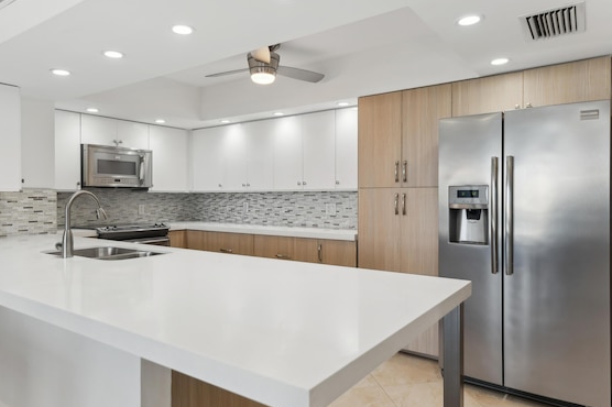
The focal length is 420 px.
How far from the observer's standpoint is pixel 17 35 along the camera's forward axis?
210 cm

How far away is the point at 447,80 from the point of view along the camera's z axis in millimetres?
3070

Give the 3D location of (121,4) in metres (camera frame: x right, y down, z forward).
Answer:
(-0.79, -0.85, 1.75)

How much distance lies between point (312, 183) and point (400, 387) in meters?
2.06

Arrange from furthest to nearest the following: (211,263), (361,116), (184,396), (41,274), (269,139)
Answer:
(269,139), (361,116), (211,263), (41,274), (184,396)

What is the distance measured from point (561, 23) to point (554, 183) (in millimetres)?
885

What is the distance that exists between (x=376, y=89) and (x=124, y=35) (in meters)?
2.02

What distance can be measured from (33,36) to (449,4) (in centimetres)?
206

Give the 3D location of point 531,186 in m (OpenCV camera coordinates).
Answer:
(1.36, -0.10, 2.55)

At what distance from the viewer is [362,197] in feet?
11.6

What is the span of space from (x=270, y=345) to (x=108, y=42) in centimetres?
200

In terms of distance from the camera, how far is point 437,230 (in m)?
3.15

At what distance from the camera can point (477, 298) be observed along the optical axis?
273 centimetres

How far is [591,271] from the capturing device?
239cm

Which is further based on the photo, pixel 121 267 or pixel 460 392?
pixel 121 267

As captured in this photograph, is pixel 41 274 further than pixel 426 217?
No

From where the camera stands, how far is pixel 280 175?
443 centimetres

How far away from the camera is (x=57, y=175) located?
3.98 meters

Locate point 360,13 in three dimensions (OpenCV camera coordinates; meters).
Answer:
(0.24, -0.85, 1.86)

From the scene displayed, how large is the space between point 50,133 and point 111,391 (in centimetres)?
271

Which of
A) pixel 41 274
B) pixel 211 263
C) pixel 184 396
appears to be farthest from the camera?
pixel 211 263

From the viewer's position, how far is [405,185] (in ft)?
10.8

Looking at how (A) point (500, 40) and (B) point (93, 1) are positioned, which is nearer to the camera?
(B) point (93, 1)
